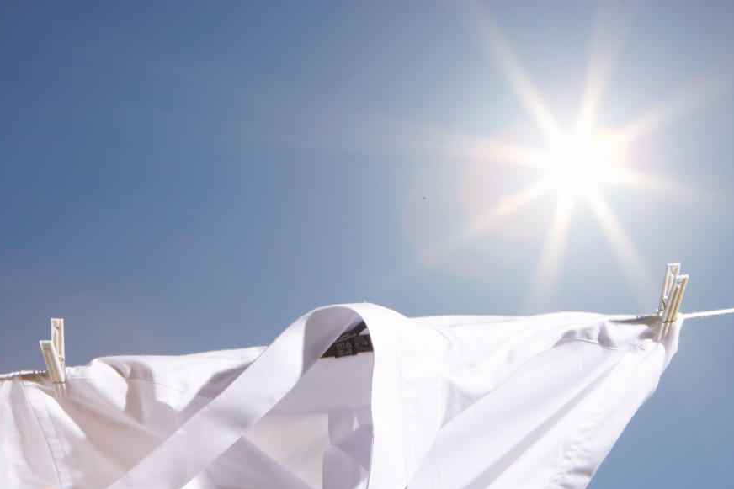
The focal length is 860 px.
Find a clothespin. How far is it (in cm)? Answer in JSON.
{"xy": [55, 356], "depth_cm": 70.9}
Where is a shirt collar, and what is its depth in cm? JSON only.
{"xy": [270, 391], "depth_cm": 67.6}
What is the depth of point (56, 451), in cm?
75.7
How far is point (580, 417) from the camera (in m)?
0.795
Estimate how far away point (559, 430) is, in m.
0.791
